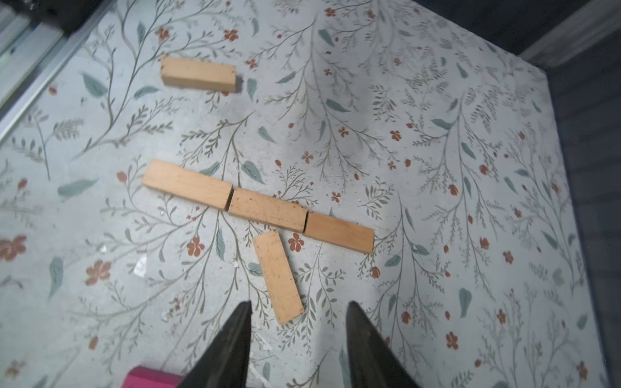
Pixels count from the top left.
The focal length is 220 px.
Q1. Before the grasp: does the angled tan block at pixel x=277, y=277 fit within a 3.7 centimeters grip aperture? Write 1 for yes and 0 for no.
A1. 1

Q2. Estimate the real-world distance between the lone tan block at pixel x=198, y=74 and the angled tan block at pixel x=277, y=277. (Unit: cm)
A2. They're about 21.8 centimeters apart.

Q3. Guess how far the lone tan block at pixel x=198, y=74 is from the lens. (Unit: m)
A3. The camera is 0.240 meters from the lone tan block at pixel x=198, y=74.

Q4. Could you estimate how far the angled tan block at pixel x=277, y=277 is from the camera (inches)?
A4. Its depth is about 7.9 inches.

